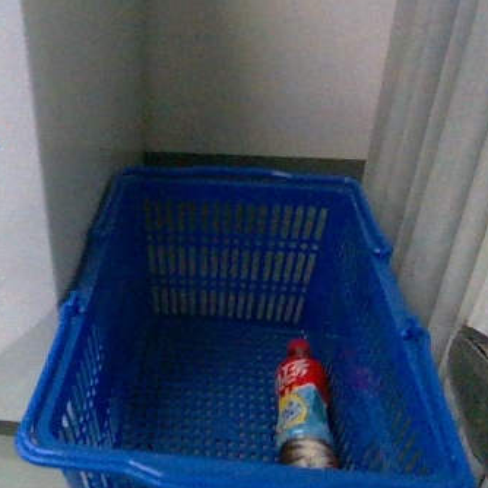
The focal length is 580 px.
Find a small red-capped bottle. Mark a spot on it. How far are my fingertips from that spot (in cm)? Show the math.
Where the fingertips would meet: pixel (204, 348), depth: about 10.0 cm
Small red-capped bottle: pixel (301, 405), depth: about 70.0 cm
Ahead = object depth - fingertip depth = 70.0 - 10.0 = 60.0 cm
Right of the fingertips: about 16.5 cm
Down from the fingertips: about 20.4 cm
Distance = sqrt(ahead^2 + right^2 + down^2) = sqrt(60.0^2 + 16.5^2 + 20.4^2) = 65.5 cm
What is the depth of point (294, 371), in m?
0.743
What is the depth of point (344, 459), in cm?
66.7
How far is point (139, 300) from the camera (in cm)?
80.9
